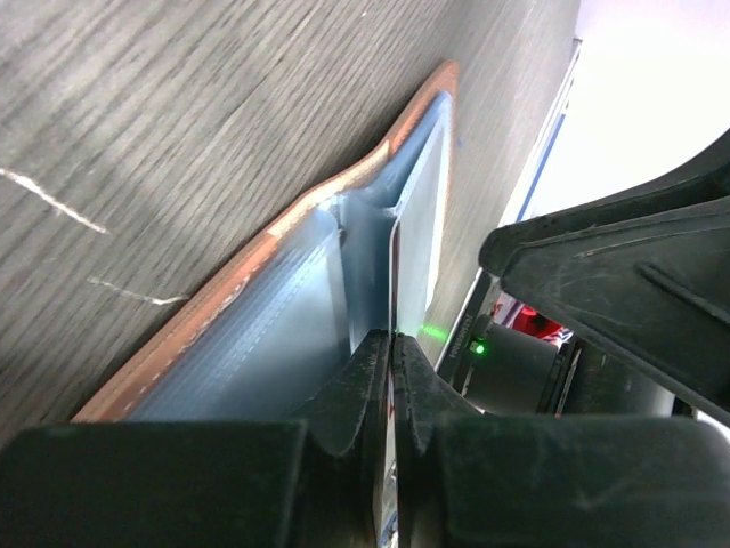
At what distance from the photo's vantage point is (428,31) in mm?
137

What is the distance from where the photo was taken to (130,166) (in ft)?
0.22

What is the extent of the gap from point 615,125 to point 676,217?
0.42 metres

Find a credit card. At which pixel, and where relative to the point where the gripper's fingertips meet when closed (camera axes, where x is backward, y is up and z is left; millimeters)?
(391, 287), offset (15, 15, 0)

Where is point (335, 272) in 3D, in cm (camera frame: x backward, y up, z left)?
(-12.2, 0.0, 0.7)

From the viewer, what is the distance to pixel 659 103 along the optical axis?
435mm

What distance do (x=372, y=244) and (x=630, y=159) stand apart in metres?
0.47

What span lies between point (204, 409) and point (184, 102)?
5.3 cm

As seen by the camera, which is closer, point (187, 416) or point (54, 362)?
point (54, 362)

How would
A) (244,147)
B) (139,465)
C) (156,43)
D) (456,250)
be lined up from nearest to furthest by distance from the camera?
1. (139,465)
2. (156,43)
3. (244,147)
4. (456,250)

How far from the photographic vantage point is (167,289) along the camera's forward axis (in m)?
0.08

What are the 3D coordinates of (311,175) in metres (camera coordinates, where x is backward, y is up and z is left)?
(-0.108, 0.021, 0.011)

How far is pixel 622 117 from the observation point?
46.6cm

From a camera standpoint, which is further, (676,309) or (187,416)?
(676,309)

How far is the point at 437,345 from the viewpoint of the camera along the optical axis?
0.969 ft

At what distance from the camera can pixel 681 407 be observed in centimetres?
29.1

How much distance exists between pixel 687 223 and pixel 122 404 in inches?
5.13

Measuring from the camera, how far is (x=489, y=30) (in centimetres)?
18.8
